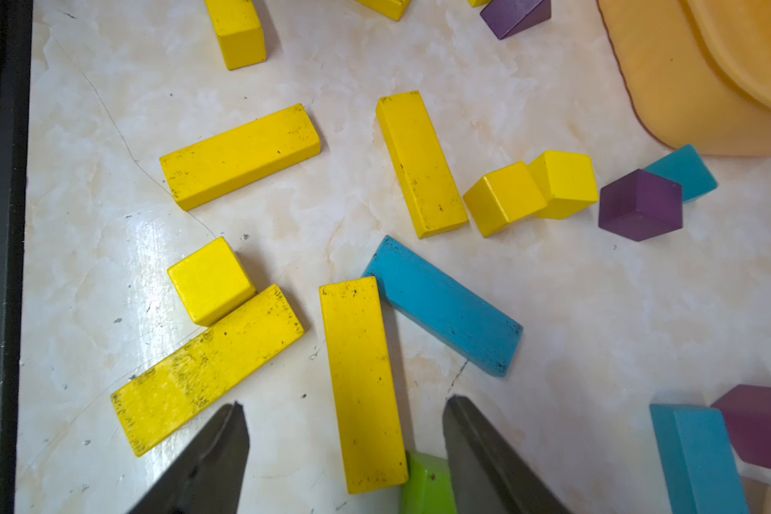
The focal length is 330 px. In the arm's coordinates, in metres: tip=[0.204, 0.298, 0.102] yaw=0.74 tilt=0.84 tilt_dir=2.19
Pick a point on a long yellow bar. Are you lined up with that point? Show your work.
Long yellow bar: pixel (358, 356)
Spot straight below the gripper: (324, 396)
Error right in the picture ≈ 0.014 m
Error up in the picture ≈ 0.018 m
Picture right, in the arm's axes = (cos(yaw), sin(yaw)) = (cos(0.74), sin(0.74)) = (0.738, 0.674)
Picture up, in the arm's axes = (-sin(yaw), cos(yaw)) = (-0.674, 0.738)
Move = error right × picture right + error up × picture up = 0.014 × (0.738, 0.674) + 0.018 × (-0.674, 0.738) = (-0.002, 0.023) m
Goal = tip + move = (0.204, 0.298) + (-0.002, 0.023) = (0.202, 0.321) m
Distance to move = √((-0.002)² + 0.023²) = 0.023 m
Lined up (within 0.02 m)? 0.023 ≥ 0.02, so no
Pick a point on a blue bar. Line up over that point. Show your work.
Blue bar: pixel (444, 305)
Spot straight below the gripper: (324, 396)
Error right in the picture ≈ 0.063 m
Error up in the picture ≈ 0.044 m
Picture right, in the arm's axes = (cos(yaw), sin(yaw)) = (cos(0.74), sin(0.74)) = (0.738, 0.674)
Picture up, in the arm's axes = (-sin(yaw), cos(yaw)) = (-0.674, 0.738)
Move = error right × picture right + error up × picture up = 0.063 × (0.738, 0.674) + 0.044 × (-0.674, 0.738) = (0.017, 0.075) m
Goal = tip + move = (0.204, 0.298) + (0.017, 0.075) = (0.221, 0.373) m
Distance to move = √(0.017² + 0.075²) = 0.077 m
Already lined up (within 0.02 m)? 0.077 ≥ 0.02, so no
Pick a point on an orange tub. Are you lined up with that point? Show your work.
Orange tub: pixel (685, 99)
Spot straight below the gripper: (324, 396)
Error right in the picture ≈ 0.227 m
Error up in the picture ≈ 0.167 m
Picture right, in the arm's axes = (cos(yaw), sin(yaw)) = (cos(0.74), sin(0.74)) = (0.738, 0.674)
Picture up, in the arm's axes = (-sin(yaw), cos(yaw)) = (-0.674, 0.738)
Move = error right × picture right + error up × picture up = 0.227 × (0.738, 0.674) + 0.167 × (-0.674, 0.738) = (0.055, 0.276) m
Goal = tip + move = (0.204, 0.298) + (0.055, 0.276) = (0.259, 0.574) m
Distance to move = √(0.055² + 0.276²) = 0.281 m
Lined up (within 0.02 m)? 0.281 ≥ 0.02, so no
